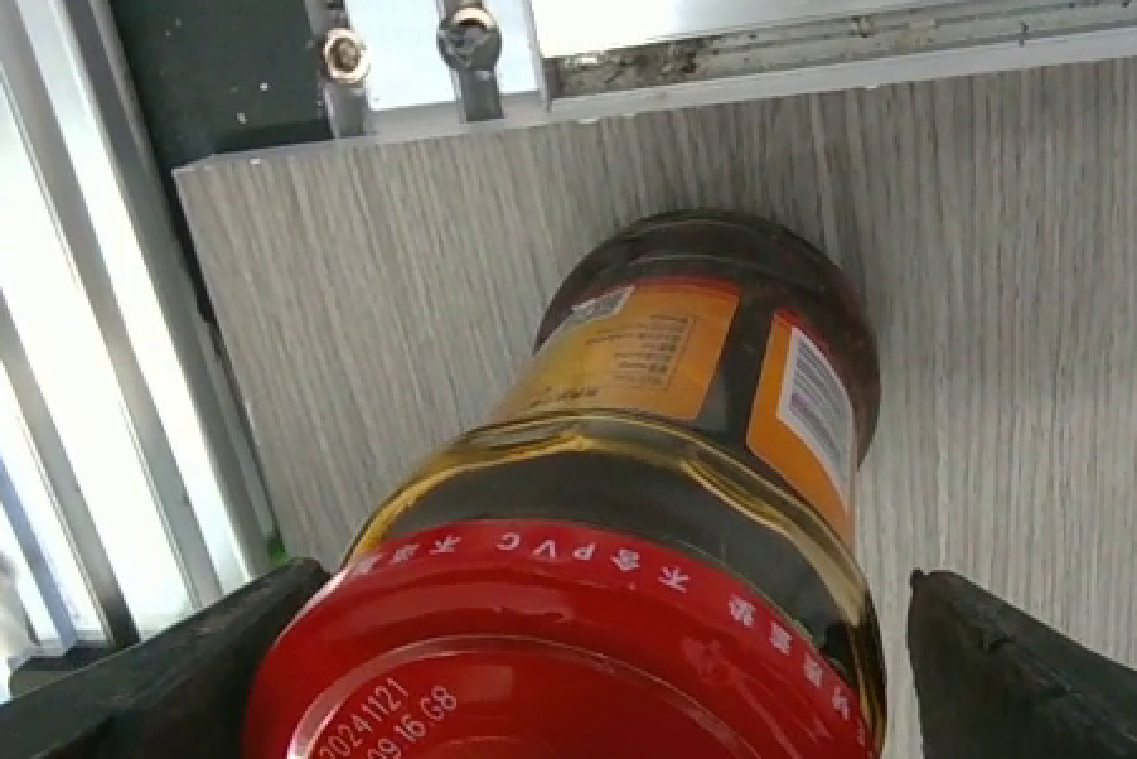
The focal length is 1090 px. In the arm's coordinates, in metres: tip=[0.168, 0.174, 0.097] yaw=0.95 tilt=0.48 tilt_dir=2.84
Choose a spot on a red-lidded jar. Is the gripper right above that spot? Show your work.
Red-lidded jar: at (568, 717)
Going straight down, the gripper lands at: (619, 583)
Gap right in the image ≈ 0.004 m
Gap up in the image ≈ 0.014 m (measured in the arm's xy plane; from this camera angle, the point appears below the landing spot)
Image right, in the arm's axes = (cos(yaw), sin(yaw)) = (cos(0.95), sin(0.95)) = (0.582, 0.813)
Image up, in the arm's axes = (-sin(yaw), cos(yaw)) = (-0.813, 0.582)
Move = gap right × image right + gap up × image up = 0.004 × (0.582, 0.813) + 0.014 × (-0.813, 0.582) = (-0.009, 0.011) m
Target = tip + move = (0.168, 0.174) + (-0.009, 0.011) = (0.159, 0.185) m
Length of the move = √((-0.009)² + 0.011²) = 0.014 m
Lined up (within 0.02 m)? 0.014 < 0.02, so yes
